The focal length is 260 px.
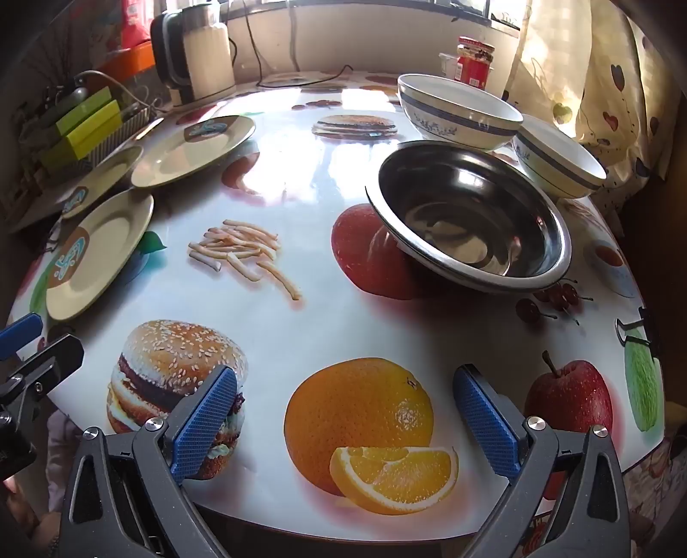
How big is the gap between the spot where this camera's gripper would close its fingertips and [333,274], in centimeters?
4.9

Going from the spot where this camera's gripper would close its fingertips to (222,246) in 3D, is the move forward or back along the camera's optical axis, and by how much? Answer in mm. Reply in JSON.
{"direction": "forward", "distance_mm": 29}

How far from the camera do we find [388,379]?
11.4 cm

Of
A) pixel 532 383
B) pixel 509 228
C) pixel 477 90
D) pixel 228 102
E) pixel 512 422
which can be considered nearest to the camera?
pixel 512 422

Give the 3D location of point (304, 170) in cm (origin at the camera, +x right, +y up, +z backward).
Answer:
(-3.2, 10.1, -20.3)

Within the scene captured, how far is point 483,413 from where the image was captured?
0.258 feet

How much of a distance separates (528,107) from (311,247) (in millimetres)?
615

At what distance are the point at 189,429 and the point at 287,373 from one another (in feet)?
0.18

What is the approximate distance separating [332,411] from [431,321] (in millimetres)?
66

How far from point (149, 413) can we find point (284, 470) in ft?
0.25

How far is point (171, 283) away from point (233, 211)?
0.07 meters

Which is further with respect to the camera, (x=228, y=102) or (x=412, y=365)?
(x=228, y=102)

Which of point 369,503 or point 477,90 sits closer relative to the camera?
point 369,503

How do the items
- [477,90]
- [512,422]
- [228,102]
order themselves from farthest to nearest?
[228,102] > [477,90] > [512,422]

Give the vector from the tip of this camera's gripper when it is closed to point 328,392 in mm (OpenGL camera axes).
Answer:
(-7, -8, 18)

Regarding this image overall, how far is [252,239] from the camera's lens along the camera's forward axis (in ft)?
0.53

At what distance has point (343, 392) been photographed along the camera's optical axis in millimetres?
111

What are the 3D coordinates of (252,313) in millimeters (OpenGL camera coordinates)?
(-47, -12, -132)

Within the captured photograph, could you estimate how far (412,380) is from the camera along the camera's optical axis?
0.11 metres

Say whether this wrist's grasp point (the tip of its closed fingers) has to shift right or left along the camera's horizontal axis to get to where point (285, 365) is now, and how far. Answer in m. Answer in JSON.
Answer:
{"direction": "left", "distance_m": 0.028}

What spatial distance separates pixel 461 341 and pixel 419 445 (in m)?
0.06

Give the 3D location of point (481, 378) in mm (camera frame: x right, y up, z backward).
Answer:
(56, -35, -93)

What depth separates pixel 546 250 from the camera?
0.12 meters

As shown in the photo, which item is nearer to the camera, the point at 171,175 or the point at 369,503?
the point at 369,503

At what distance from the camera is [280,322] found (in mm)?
130

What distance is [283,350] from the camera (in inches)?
4.79

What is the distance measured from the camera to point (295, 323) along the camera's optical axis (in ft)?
0.42
